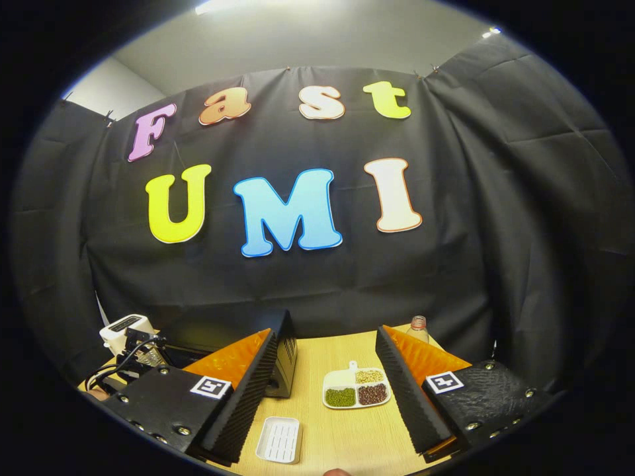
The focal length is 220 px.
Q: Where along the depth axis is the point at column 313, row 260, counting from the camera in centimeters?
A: 66.9 cm
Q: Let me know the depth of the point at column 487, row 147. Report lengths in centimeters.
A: 51.6 cm
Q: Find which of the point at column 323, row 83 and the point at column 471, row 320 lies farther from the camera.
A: The point at column 323, row 83
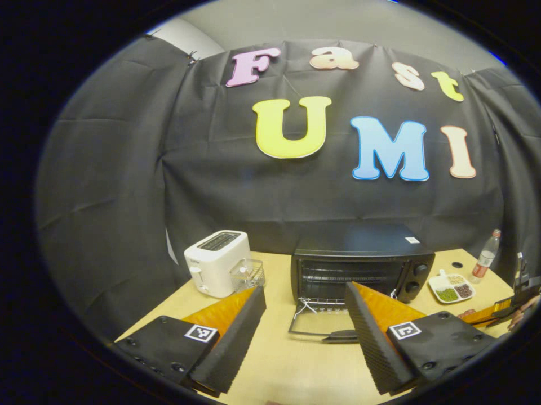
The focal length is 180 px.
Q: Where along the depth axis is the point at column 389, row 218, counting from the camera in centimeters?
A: 62.9 cm
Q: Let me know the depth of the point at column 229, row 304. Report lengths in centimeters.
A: 10.1 cm
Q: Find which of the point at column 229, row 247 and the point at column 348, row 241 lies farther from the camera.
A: The point at column 229, row 247
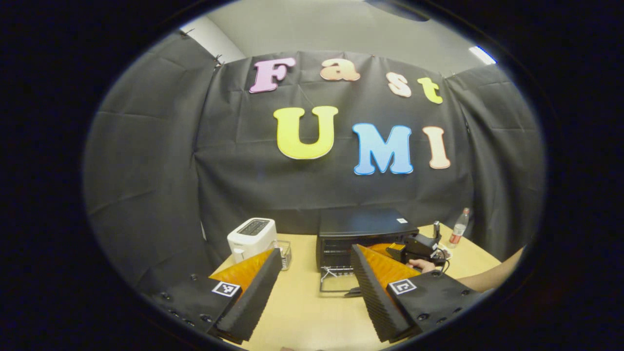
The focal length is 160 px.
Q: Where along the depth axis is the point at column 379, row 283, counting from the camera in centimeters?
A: 7.0 cm
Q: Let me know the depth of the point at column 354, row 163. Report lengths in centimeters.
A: 78.4 cm
